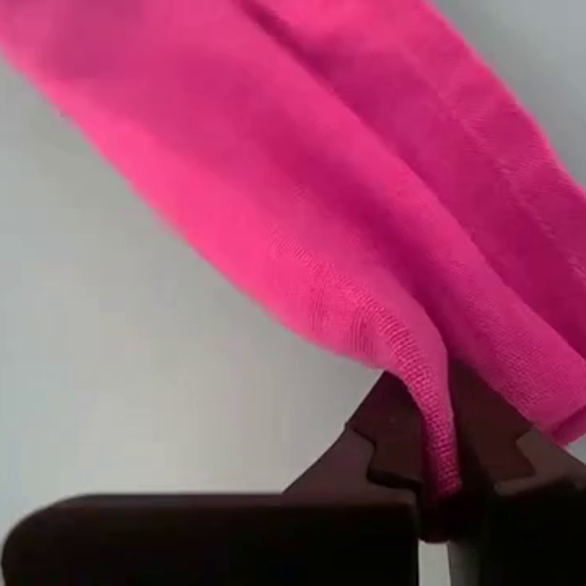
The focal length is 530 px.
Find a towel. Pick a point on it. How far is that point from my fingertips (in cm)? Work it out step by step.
Where the fingertips would meet: pixel (413, 386), depth ≈ 10.9 cm
Towel: pixel (376, 244), depth ≈ 12.4 cm
Forward = object depth - fingertip depth = 12.4 - 10.9 = 1.5 cm
Right of the fingertips ≈ -0.7 cm
Down from the fingertips ≈ -3.1 cm
Total distance = √(forward² + right² + down²) = √(1.5² + (-0.7)² + (-3.1)²) = 3.5 cm
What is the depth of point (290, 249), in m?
0.122
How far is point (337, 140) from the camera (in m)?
0.134
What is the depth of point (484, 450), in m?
0.067
